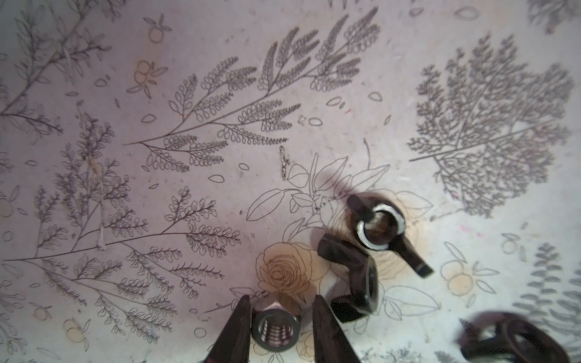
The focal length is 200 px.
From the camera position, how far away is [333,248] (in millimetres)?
87

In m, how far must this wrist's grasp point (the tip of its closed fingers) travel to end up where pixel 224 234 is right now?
0.041

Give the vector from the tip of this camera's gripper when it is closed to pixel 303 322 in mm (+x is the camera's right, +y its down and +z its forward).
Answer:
(11, 10, 5)

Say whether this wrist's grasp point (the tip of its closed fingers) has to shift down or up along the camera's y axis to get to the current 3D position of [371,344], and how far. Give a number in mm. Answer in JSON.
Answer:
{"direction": "down", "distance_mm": 19}

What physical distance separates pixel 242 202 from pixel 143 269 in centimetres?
6.0

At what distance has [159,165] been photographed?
9.0cm

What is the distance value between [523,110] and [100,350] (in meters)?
0.223

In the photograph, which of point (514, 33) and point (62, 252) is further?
point (62, 252)

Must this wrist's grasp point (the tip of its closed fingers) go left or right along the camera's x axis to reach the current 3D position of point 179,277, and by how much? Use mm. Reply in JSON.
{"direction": "left", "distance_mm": 49}

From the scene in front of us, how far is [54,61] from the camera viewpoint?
85 millimetres

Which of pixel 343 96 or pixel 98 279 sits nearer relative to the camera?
pixel 343 96

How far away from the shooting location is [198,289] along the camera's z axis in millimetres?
100

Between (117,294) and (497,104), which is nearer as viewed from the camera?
(497,104)

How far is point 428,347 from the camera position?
98 mm

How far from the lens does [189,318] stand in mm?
103

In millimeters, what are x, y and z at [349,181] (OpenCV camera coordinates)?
(29, -3, 86)

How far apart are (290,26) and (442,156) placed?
77 mm

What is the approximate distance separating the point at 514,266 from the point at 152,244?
163 mm

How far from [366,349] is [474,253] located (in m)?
0.065

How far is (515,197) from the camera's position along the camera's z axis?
3.28 inches

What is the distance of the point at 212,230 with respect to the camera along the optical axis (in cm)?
9.4

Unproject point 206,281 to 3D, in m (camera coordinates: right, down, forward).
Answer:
(-0.037, 0.041, 0.099)

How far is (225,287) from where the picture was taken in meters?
0.099

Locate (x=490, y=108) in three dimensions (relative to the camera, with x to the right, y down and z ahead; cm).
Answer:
(8.0, -3.0, 7.8)

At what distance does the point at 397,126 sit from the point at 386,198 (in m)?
0.028
